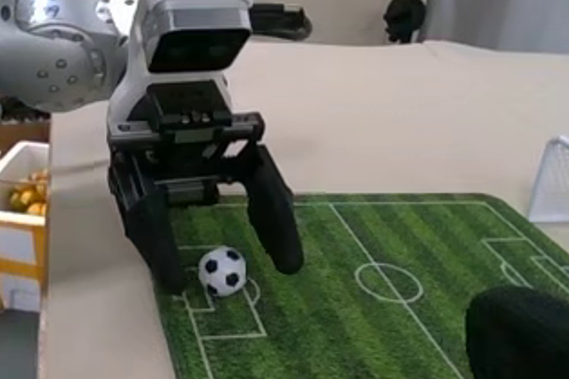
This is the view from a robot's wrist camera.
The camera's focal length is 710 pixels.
| required jaw opening for the ball at (x=223, y=271) | 2.2 cm |
